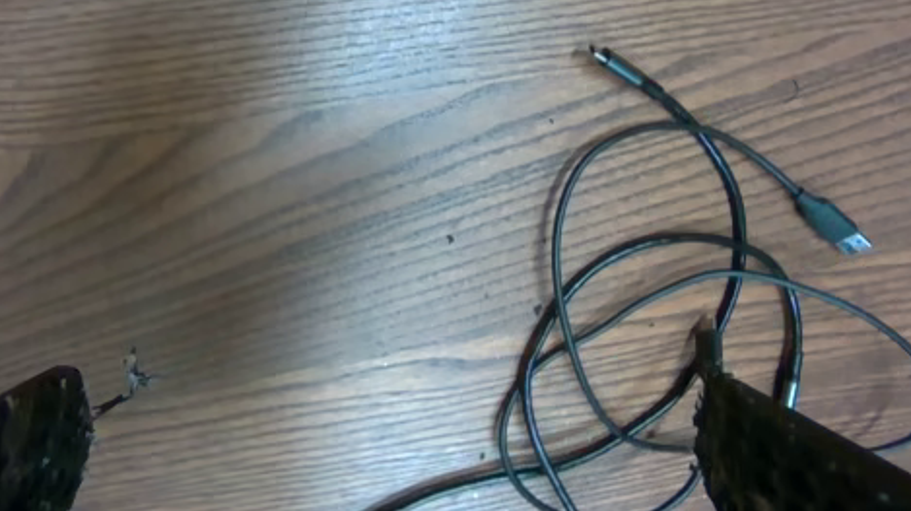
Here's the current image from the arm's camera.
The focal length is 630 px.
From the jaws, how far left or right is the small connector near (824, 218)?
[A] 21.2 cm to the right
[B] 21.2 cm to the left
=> [A]
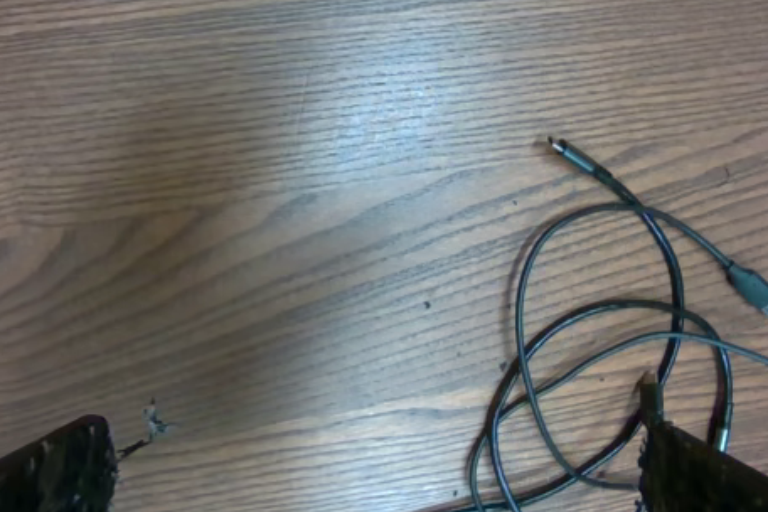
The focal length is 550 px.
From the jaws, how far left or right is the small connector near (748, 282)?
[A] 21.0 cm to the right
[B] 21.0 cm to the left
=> [A]
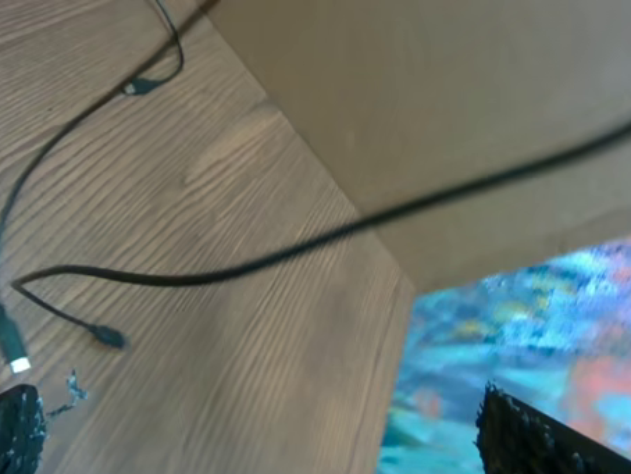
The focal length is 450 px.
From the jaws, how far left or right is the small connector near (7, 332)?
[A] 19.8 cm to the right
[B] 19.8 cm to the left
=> [B]
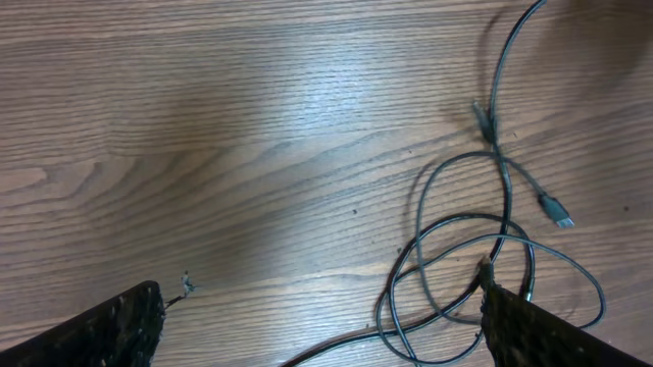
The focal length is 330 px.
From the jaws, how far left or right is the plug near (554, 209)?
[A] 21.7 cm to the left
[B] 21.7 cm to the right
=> [B]
